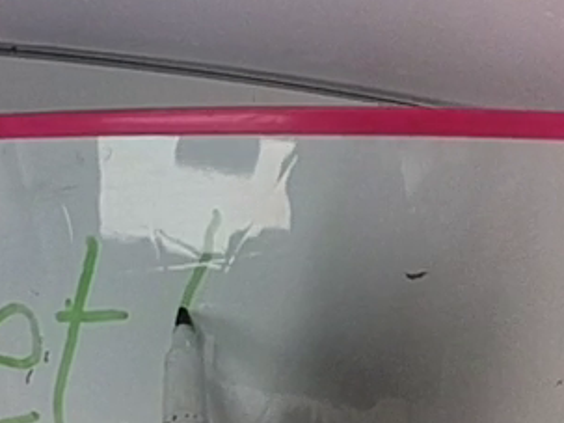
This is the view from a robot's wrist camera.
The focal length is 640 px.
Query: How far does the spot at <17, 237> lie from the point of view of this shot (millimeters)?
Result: The spot at <17, 237> sits about 150 millimeters away.
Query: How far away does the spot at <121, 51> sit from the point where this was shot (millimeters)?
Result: I'd say 689 millimeters.
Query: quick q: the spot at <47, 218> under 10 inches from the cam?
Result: yep
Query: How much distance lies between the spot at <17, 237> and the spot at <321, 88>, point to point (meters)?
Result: Estimated: 0.481 meters.
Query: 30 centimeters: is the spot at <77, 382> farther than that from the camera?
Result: nope
